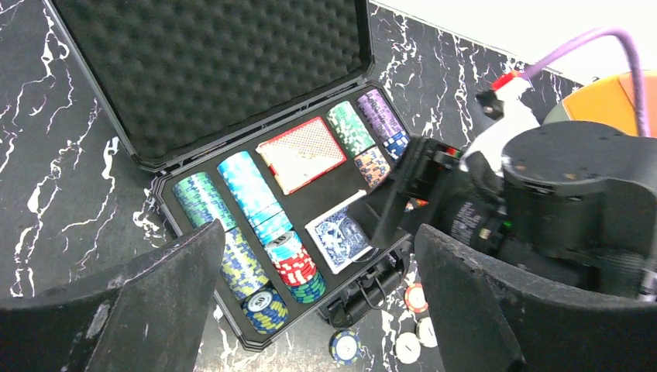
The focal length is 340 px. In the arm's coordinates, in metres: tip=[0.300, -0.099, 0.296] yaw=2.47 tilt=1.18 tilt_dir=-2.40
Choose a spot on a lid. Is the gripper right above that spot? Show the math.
Lid: pixel (204, 66)
Spot straight below the gripper: (243, 259)
Error right in the picture ≈ -0.058 m
Error up in the picture ≈ 0.199 m
Picture right, in the arm's axes = (cos(yaw), sin(yaw)) = (cos(2.47), sin(2.47)) = (-0.783, 0.622)
Picture up, in the arm's axes = (-sin(yaw), cos(yaw)) = (-0.622, -0.783)
Move = error right * picture right + error up * picture up = -0.058 * (-0.783, 0.622) + 0.199 * (-0.622, -0.783) = (-0.078, -0.192) m
New position = tip + move = (0.300, -0.099) + (-0.078, -0.192) = (0.222, -0.291) m
Distance to move = sqrt((-0.078)^2 + (-0.192)^2) = 0.207 m
Lined up (within 0.02 m)? 0.207 >= 0.02, so no
